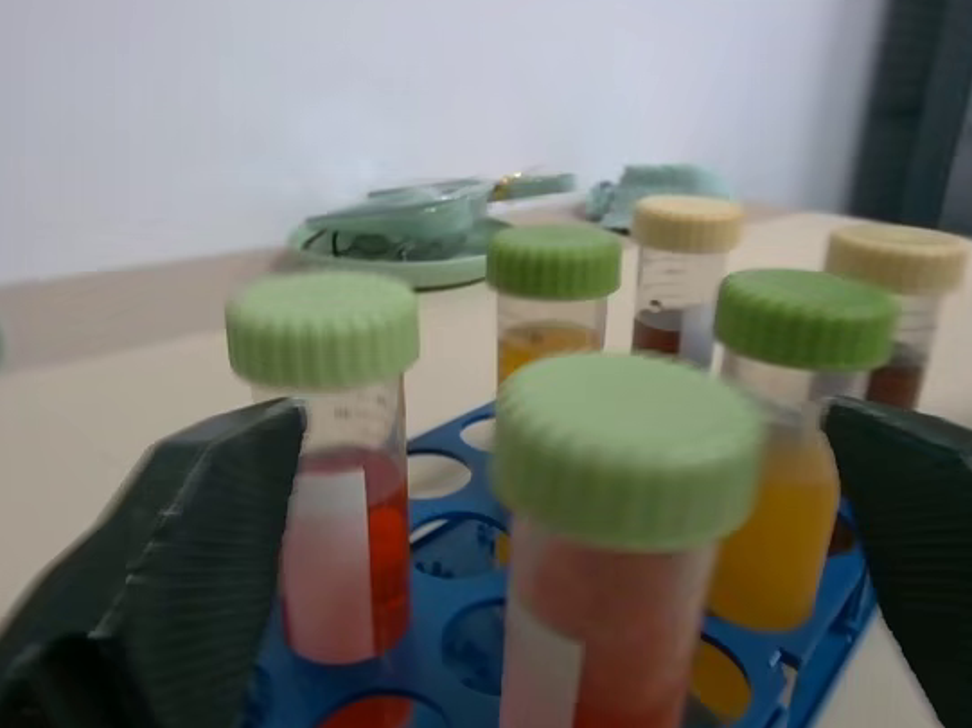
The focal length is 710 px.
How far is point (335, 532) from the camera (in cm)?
13.3
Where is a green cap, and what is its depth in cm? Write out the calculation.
Position in the image: (629, 452)
Edges: (495, 439), (756, 465)
Span in the image = sqrt((756 - 495)**2 + (465 - 439)**2) = 262 px
True span ~ 3.2 cm
Distance from the camera = focal length * true span / span in the image = 710 * 3.2 / 262 = 8.7 cm
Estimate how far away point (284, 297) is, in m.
0.13
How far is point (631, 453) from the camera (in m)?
0.08
